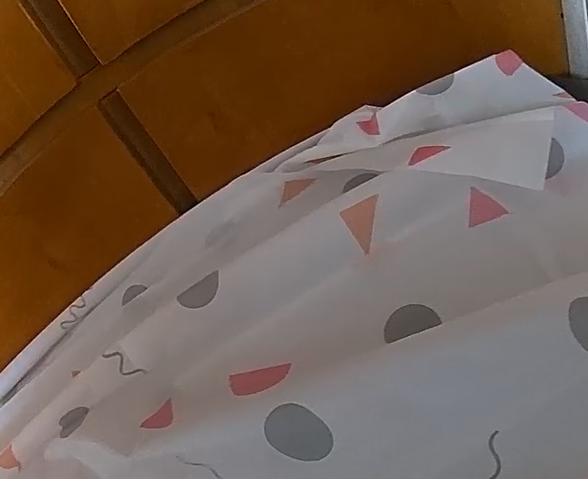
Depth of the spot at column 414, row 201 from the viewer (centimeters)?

Along the camera's viewing axis, the spot at column 414, row 201 is 27.2 cm out.

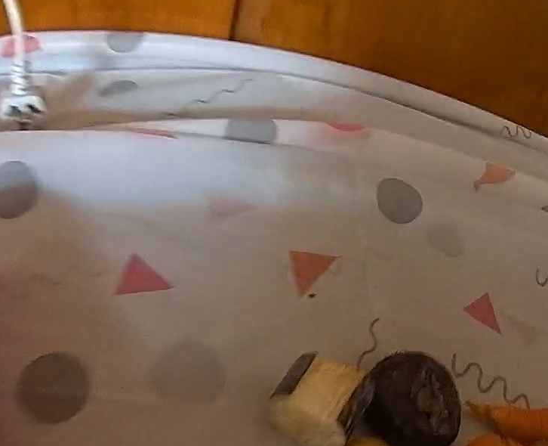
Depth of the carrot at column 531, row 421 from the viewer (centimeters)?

Along the camera's viewing axis, the carrot at column 531, row 421 is 17.8 cm out.

